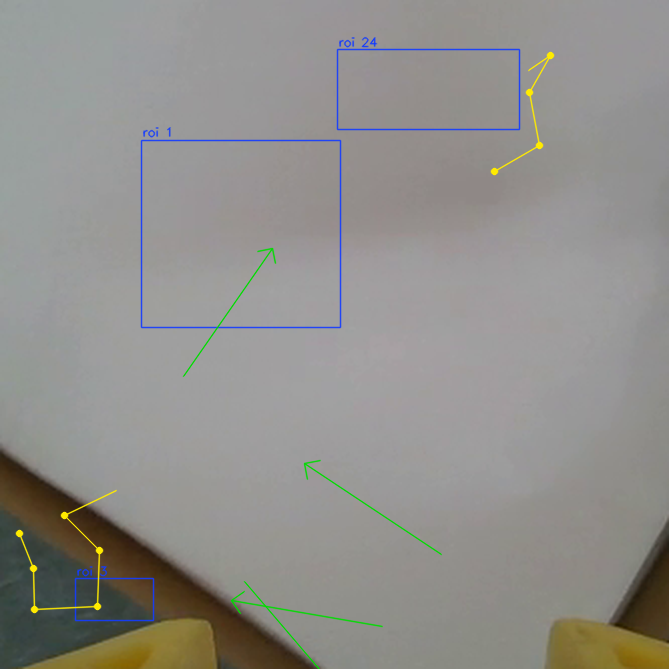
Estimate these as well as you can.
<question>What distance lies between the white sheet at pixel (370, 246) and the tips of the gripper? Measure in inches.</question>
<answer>3.3 inches</answer>
